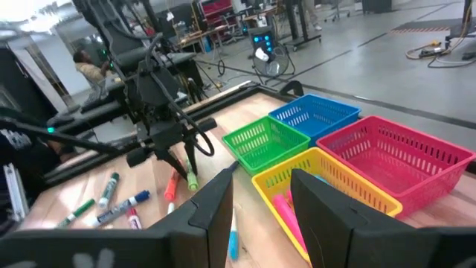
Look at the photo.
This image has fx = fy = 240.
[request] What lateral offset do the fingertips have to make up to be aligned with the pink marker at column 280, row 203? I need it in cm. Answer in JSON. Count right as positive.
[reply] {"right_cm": 4.8}
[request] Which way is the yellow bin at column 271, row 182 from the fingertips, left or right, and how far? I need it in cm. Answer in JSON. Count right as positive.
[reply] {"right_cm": 3.8}
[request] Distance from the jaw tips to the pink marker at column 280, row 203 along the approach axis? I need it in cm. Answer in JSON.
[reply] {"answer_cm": 19.1}
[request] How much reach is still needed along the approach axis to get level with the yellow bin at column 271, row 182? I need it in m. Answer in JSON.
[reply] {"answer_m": 0.214}
